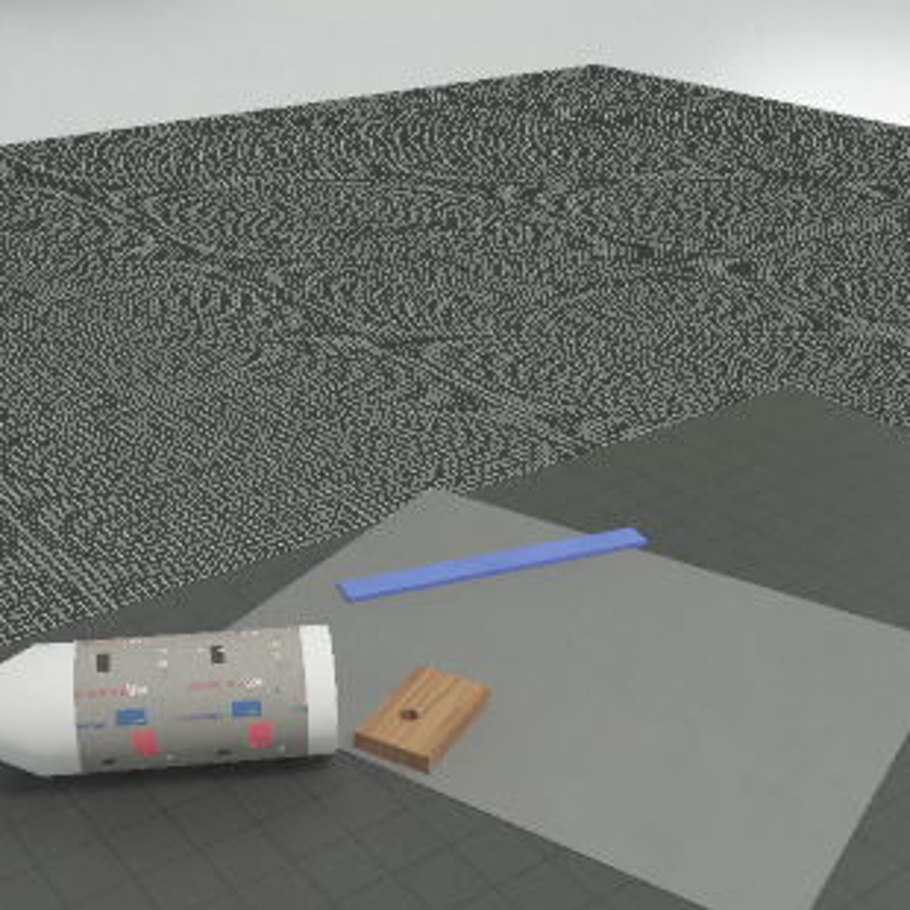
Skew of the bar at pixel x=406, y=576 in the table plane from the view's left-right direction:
24 degrees
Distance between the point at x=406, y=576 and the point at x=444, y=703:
153 mm
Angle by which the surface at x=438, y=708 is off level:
0 degrees
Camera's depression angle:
25 degrees
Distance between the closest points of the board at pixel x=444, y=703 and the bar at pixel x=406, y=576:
95 mm
